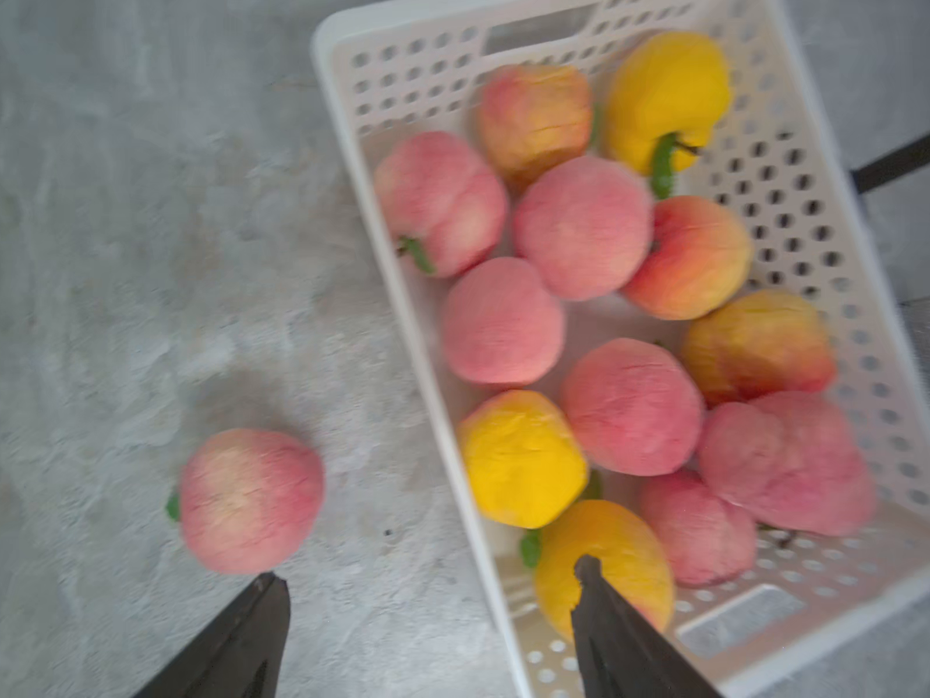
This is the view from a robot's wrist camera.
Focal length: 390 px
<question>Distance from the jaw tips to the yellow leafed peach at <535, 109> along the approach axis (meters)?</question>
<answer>0.191 meters in the pointing direction.</answer>
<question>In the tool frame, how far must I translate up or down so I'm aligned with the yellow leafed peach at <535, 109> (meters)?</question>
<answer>For the arm to point straight at the yellow leafed peach at <535, 109>, its up/down shift in gripper coordinates is 0.107 meters up.</answer>
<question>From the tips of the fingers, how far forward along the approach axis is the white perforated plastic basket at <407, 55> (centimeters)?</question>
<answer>The white perforated plastic basket at <407, 55> is 18.7 centimeters ahead.</answer>
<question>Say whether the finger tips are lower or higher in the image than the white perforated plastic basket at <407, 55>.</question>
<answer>The finger tips are lower in the image.</answer>
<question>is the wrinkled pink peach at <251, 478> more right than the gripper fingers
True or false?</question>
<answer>False</answer>
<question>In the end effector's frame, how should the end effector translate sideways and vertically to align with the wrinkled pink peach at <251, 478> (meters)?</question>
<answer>The sideways and vertical offset from the gripper's axis to the wrinkled pink peach at <251, 478> is 0.084 meters left and 0.037 meters down.</answer>
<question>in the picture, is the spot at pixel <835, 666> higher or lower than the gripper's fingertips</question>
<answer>In the picture, the spot at pixel <835, 666> appears lower than the gripper's fingertips.</answer>
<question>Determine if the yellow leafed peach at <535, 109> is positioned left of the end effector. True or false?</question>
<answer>False</answer>
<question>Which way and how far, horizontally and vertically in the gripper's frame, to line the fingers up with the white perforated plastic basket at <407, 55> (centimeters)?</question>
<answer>In the gripper frame, pointing the fingers straight at the white perforated plastic basket at <407, 55> calls for a shift of 1.4 centimeters left and 12.9 centimeters up.</answer>
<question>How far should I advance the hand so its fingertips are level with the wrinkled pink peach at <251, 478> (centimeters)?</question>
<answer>Approx. 7.5 centimeters.</answer>
